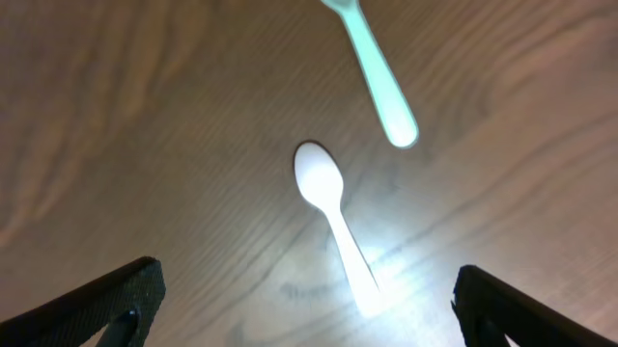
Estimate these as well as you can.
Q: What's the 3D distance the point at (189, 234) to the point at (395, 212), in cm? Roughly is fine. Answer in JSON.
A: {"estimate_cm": 17}
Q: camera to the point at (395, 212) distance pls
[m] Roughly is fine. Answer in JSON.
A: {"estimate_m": 0.25}
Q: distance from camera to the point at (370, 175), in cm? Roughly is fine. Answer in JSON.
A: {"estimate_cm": 24}
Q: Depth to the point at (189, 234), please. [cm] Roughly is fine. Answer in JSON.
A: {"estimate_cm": 25}
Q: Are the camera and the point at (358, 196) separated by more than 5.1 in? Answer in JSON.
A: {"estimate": true}
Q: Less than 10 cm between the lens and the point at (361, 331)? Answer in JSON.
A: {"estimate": false}
